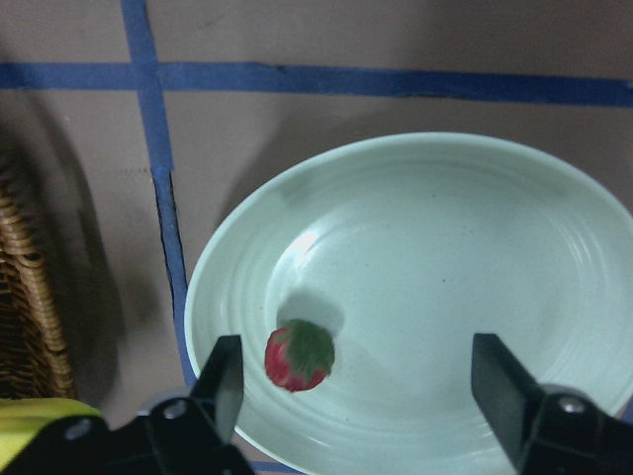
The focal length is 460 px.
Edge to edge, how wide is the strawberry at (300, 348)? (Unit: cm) 3.3 cm
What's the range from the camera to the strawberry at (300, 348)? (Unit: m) 0.209 m
